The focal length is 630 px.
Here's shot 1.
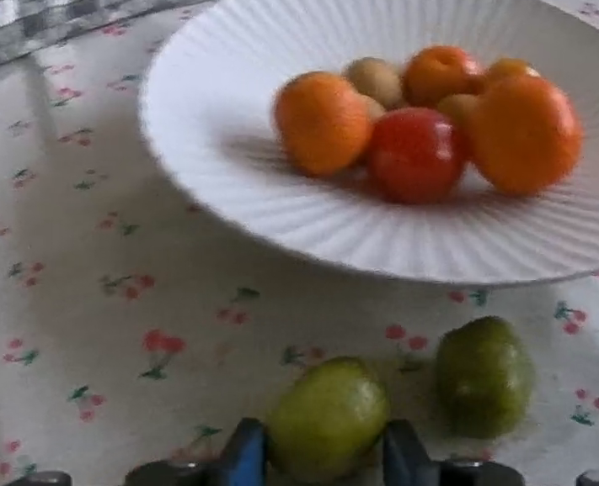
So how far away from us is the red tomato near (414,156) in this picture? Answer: 212 mm or so.
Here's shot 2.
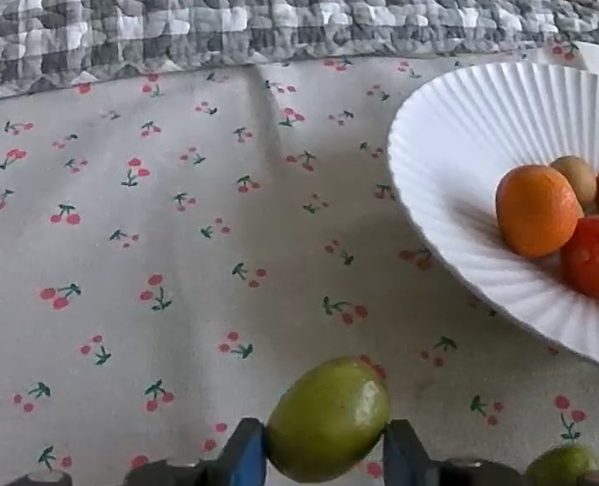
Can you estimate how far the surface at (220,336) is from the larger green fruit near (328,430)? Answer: ~100 mm
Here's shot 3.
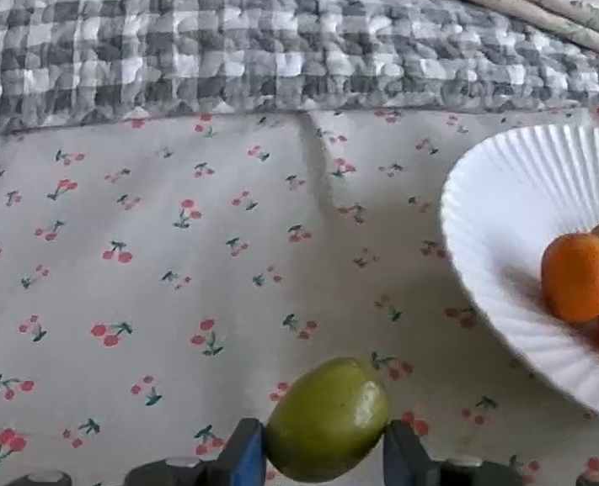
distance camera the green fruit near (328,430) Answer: 136 mm.
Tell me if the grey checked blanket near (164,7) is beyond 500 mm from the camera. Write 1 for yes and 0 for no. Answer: 0
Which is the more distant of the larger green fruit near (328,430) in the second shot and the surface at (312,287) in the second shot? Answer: Looks like the surface at (312,287) in the second shot.
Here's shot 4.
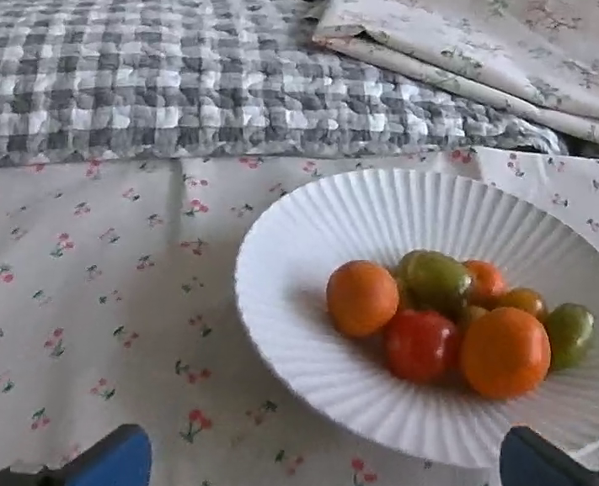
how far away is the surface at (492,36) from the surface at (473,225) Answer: roughly 297 mm
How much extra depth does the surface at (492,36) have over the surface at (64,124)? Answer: About 157 mm.
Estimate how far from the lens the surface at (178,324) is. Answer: Approximately 317 mm.
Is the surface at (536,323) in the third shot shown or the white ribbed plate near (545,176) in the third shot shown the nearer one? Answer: The surface at (536,323) in the third shot shown, it seems.
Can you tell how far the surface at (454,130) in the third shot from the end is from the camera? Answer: Maybe 285 mm.
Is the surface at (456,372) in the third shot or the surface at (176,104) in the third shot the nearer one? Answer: The closer one is the surface at (456,372) in the third shot.
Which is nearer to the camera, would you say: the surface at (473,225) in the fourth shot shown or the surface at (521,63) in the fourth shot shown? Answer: the surface at (473,225) in the fourth shot shown
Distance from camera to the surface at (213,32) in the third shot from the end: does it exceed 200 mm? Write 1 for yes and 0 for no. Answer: 1
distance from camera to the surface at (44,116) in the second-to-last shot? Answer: The camera is 350 mm from the surface at (44,116) in the second-to-last shot.
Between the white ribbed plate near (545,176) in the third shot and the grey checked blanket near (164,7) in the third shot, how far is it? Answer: 253 mm
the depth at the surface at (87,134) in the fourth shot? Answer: I'd estimate 422 mm.
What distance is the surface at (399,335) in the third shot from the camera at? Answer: I'd say 255 mm.
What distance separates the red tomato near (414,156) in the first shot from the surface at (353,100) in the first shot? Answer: 28 mm or so.
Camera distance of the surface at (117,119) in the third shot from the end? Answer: 328 mm from the camera.
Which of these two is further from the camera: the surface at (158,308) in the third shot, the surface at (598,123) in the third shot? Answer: Probably the surface at (598,123) in the third shot.
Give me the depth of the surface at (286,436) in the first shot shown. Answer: Depth: 141 mm.
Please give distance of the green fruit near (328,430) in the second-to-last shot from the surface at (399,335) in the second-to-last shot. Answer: My estimate is 124 mm.
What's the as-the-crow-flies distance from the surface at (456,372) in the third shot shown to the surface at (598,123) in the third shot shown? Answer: Roughly 233 mm.
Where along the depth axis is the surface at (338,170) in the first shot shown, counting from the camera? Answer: 219 mm, roughly.
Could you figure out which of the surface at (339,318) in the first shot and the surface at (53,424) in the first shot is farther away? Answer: It's the surface at (339,318) in the first shot.
